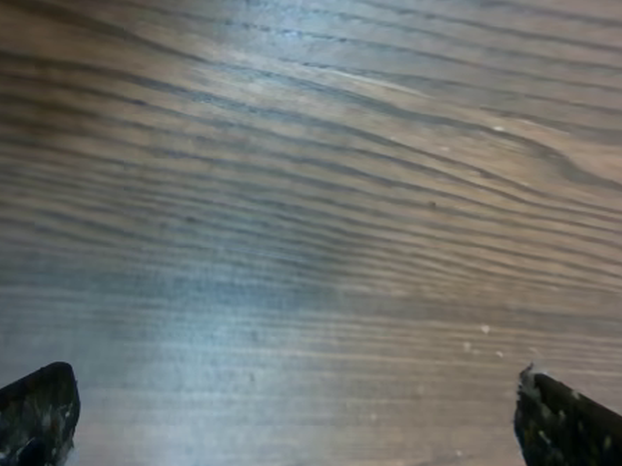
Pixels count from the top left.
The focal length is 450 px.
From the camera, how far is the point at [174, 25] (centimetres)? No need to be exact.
About 11cm.
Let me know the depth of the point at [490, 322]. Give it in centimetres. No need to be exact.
About 19cm.
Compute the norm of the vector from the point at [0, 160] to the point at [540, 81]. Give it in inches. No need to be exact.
About 6in.
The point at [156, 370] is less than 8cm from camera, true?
Nope.
